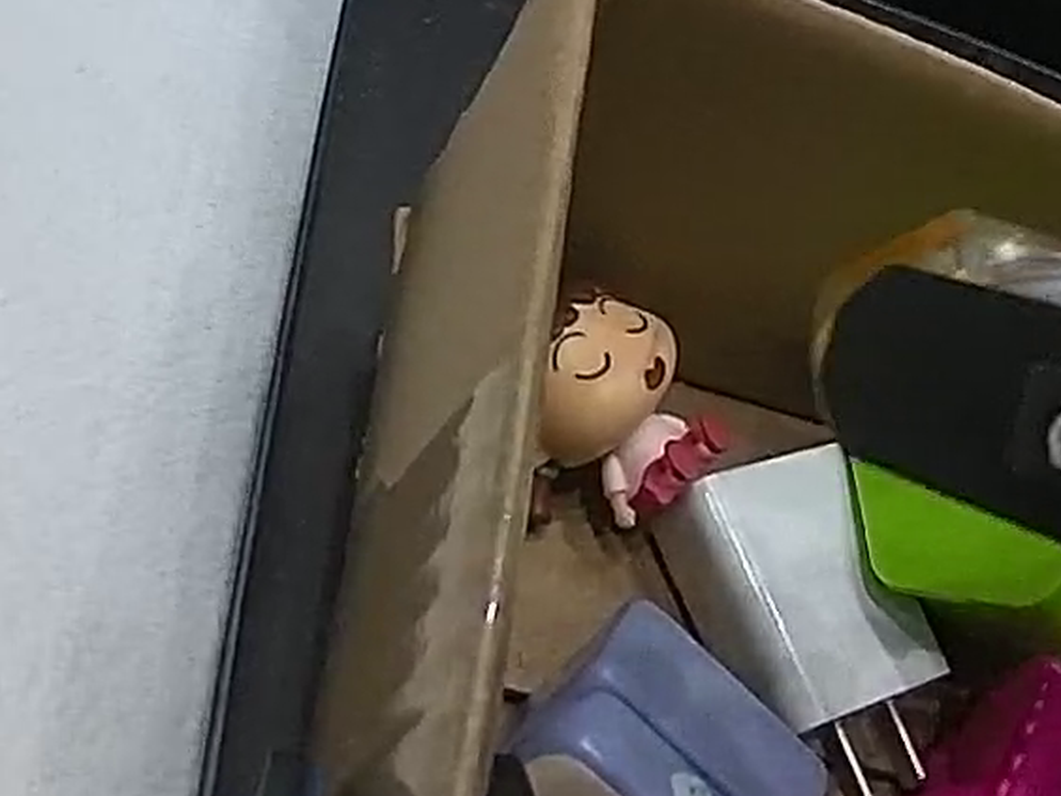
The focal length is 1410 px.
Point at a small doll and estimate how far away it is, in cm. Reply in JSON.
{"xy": [604, 377], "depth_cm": 21.1}
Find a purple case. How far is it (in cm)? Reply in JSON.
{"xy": [670, 744], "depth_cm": 17.6}
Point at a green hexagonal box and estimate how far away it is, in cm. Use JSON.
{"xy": [971, 565], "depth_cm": 20.1}
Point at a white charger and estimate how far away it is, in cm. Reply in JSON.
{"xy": [802, 584], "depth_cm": 21.1}
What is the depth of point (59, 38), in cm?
26.0
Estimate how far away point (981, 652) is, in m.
0.220
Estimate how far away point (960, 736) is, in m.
0.213
